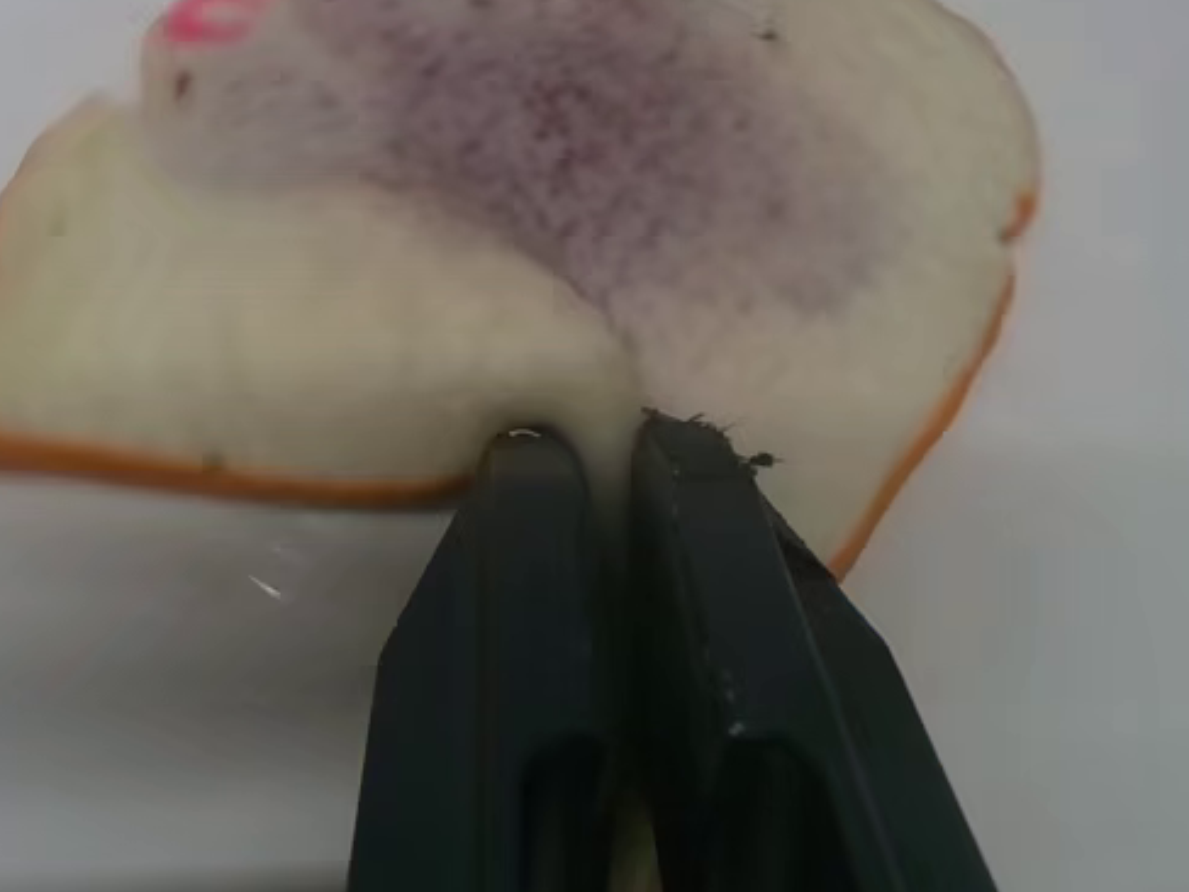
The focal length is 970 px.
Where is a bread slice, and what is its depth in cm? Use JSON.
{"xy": [571, 127], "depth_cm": 10.9}
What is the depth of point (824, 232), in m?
0.111
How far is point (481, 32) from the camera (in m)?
0.112
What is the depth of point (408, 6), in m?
0.111
